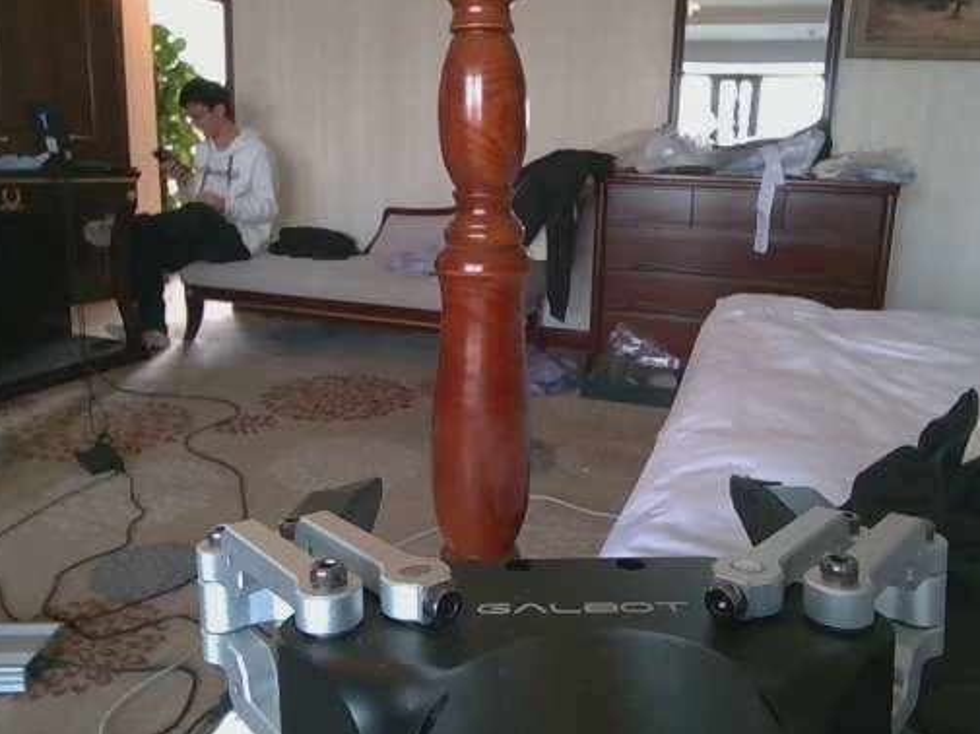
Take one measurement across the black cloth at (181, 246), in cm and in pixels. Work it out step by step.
True span ≈ 50.2 cm
Edges: (133, 288), (220, 214)
Span in the image = √((220 - 133)² + (288 - 214)²) = 114 px
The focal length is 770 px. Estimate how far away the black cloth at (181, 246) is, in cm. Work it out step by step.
Depth = focal length × true span / span in the image = 770 × 50.2 / 114 = 339.1 cm
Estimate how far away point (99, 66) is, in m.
4.394
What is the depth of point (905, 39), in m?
3.225
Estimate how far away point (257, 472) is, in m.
2.222
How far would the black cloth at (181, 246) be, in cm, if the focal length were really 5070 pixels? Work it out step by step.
Depth = focal length × true span / span in the image = 5070 × 50.2 / 114 = 2232.6 cm
